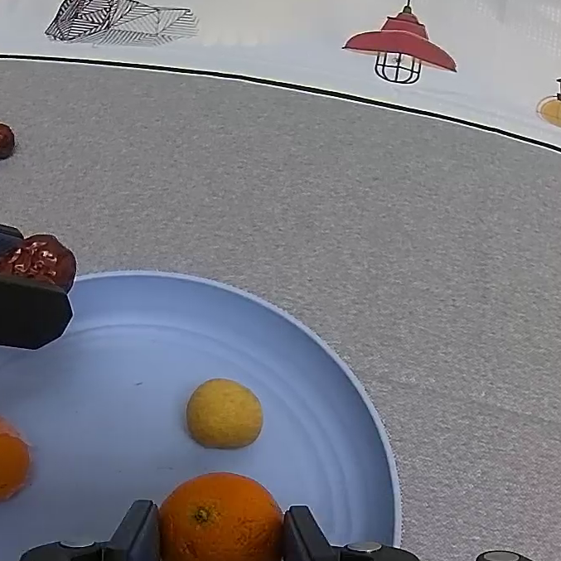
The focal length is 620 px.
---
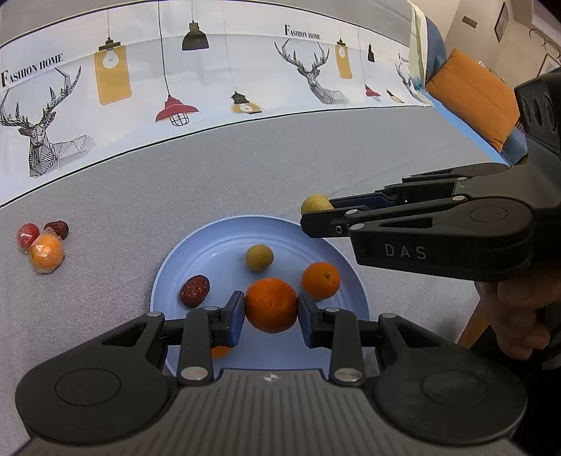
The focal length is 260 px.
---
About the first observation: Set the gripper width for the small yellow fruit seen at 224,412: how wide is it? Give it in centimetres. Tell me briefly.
The real-world width of the small yellow fruit seen at 224,412 is close to 2.9 centimetres.

